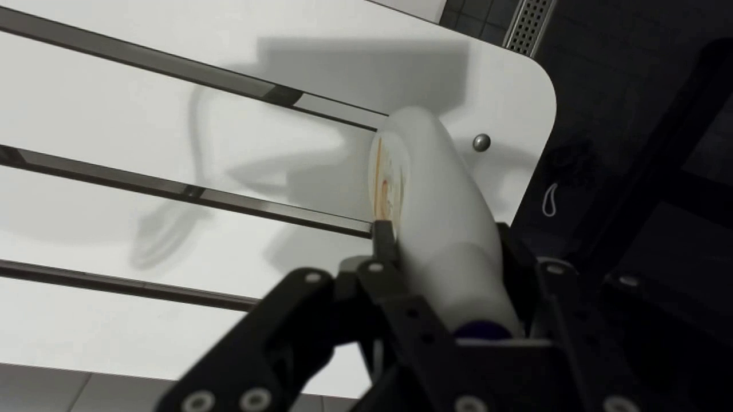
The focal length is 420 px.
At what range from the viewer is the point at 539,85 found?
33.0 cm

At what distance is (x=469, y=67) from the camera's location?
315 mm

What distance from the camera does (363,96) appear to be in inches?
12.16

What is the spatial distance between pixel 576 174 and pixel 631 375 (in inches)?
38.12

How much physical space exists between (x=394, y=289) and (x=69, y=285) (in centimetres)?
31.9

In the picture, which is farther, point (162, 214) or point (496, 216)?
point (496, 216)

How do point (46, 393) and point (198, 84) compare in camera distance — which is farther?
point (46, 393)

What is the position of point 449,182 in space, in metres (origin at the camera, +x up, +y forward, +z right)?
(0.009, 0.158, 0.031)

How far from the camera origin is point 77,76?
0.273 meters

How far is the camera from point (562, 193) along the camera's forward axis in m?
0.959

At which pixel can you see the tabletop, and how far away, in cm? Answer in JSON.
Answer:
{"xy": [86, 109], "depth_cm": 28.1}

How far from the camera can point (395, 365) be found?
0.290 feet

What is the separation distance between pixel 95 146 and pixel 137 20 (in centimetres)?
9.0

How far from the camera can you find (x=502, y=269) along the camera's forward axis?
0.135 meters

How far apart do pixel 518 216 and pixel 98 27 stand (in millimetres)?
879

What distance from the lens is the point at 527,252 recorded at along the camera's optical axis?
142 millimetres

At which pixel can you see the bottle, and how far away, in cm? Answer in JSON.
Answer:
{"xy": [441, 195], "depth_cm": 15.1}

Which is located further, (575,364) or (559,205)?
(559,205)

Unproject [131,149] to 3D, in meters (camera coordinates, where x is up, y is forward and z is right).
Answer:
(0.040, 0.295, -0.166)
